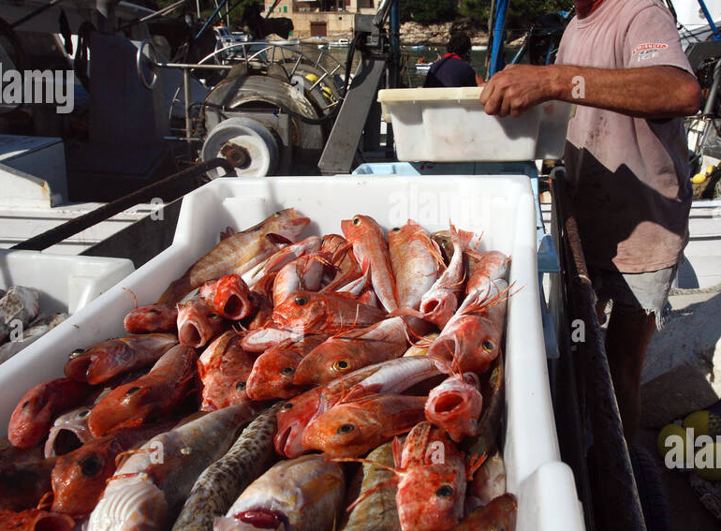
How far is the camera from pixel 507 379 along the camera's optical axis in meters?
1.65

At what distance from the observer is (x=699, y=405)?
4.08 meters

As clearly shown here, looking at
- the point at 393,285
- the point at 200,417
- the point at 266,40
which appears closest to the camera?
the point at 200,417

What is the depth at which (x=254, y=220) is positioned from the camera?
9.44 ft

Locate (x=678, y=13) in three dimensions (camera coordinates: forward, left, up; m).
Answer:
(17.93, -10.60, 8.42)

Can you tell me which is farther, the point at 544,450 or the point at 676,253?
the point at 676,253

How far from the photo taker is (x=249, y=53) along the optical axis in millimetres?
8605

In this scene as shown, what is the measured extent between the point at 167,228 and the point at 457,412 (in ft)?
8.49

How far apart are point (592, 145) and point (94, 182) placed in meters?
7.39

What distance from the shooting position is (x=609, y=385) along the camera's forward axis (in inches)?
55.3

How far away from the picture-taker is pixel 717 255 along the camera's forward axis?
555 cm

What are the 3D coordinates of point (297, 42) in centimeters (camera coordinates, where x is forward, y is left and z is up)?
(749, 77, 284)

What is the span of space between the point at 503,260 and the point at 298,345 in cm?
83

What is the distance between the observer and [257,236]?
102 inches

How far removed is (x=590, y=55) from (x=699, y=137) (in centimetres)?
755

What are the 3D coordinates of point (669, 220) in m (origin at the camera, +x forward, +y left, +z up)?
(2.70, -1.54, 0.22)

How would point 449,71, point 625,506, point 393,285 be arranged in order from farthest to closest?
1. point 449,71
2. point 393,285
3. point 625,506

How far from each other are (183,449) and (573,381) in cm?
115

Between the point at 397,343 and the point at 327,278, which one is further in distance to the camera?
the point at 327,278

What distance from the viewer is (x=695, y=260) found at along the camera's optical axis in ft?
18.5

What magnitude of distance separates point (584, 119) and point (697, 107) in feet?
2.38

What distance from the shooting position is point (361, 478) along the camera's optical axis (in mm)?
1627
